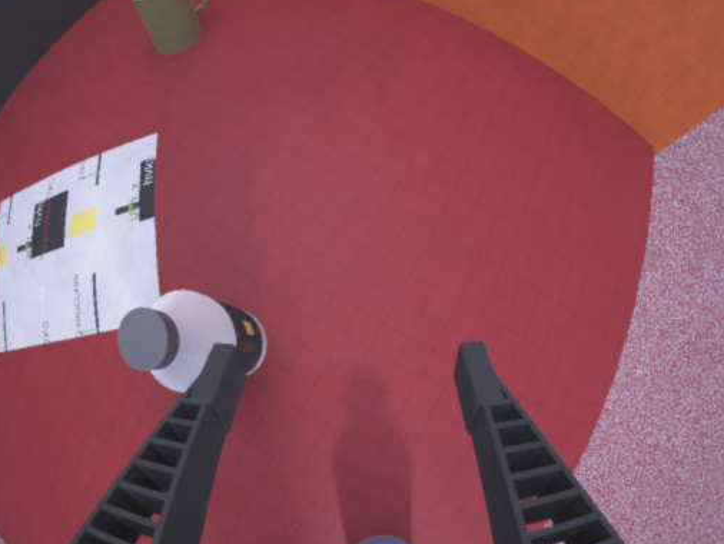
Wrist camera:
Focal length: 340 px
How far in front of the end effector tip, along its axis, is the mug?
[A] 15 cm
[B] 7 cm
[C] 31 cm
[C]
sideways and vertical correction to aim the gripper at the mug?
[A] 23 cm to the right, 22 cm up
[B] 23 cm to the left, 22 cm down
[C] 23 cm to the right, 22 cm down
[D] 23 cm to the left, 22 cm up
[D]
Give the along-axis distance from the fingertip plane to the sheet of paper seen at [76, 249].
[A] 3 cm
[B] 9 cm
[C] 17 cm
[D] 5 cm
[C]
